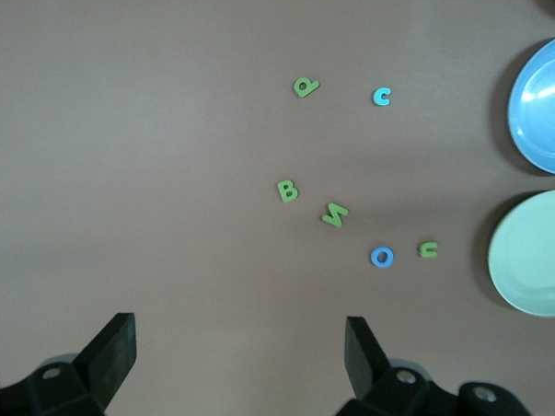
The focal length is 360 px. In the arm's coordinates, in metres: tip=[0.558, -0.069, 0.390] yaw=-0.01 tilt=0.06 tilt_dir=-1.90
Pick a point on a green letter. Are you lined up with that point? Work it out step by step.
Green letter: at (288, 190)
Spot straight below the gripper: (261, 202)
Offset right in the picture ≈ 0.041 m
Offset up in the picture ≈ 0.018 m
Picture right, in the arm's axes = (cos(yaw), sin(yaw)) = (cos(-0.01), sin(-0.01)) = (1.000, -0.010)
Picture up, in the arm's axes = (-sin(yaw), cos(yaw)) = (0.010, 1.000)
Move = offset right · picture right + offset up · picture up = 0.041 · (1.000, -0.010) + 0.018 · (0.010, 1.000) = (0.041, 0.018) m
New position = tip + move = (0.558, -0.069) + (0.041, 0.018) = (0.599, -0.051) m
Length of the move = √(0.041² + 0.018²) = 0.045 m
Lined up (within 0.02 m)? 0.045 ≥ 0.02, so no
